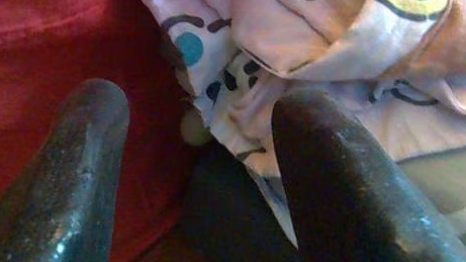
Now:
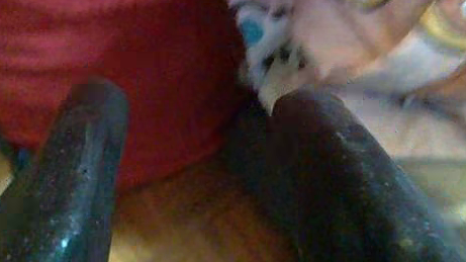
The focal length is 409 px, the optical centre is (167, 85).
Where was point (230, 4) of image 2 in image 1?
[161, 20]
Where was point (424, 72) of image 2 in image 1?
[390, 47]
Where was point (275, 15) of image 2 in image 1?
[211, 30]
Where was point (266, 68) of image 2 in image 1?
[213, 98]
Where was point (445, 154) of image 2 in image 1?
[433, 145]
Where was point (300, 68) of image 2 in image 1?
[253, 84]
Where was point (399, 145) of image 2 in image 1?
[383, 145]
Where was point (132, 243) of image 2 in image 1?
out of view
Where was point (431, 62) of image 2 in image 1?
[395, 33]
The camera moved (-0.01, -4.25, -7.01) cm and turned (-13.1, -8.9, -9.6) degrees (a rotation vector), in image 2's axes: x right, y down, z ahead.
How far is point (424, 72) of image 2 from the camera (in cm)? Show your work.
Match in image 1: (390, 47)
Lens distortion: small
With the camera's turn undone = (390, 47) rotated by (13.1, 8.9, 9.6) degrees = (505, -10)
Shift in y = -10 - 72 = -82 px
Pixels from centre = -10 - 85 = -95 px
Depth = (focal length × move down - pixels from centre × move ahead) / shift = (409 × (-4.25) - (-95) × (-7.01)) / (-82) = (-1738.25 - 665.95) / (-82) = -2404.2 / (-82) = 29.3 cm
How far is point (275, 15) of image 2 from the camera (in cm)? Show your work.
Match in image 1: (211, 30)
Lens distortion: small
With the camera's turn undone = (211, 30) rotated by (13.1, 8.9, 9.6) degrees = (299, -58)
Shift in y = -58 - 15 = -73 px
Pixels from centre = -58 - 85 = -143 px
Depth = (focal length × move down - pixels from centre × move ahead) / shift = (409 × (-4.25) - (-143) × (-7.01)) / (-73) = (-1738.25 - 1002.43) / (-73) = -2740.68 / (-73) = 37.5 cm
